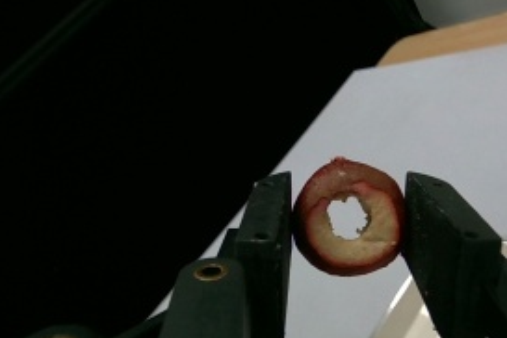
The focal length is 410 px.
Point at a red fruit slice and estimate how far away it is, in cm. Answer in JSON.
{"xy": [344, 179], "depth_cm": 8.1}
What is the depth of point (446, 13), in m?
1.658
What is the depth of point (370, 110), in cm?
49.8
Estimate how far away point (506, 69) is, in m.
0.375
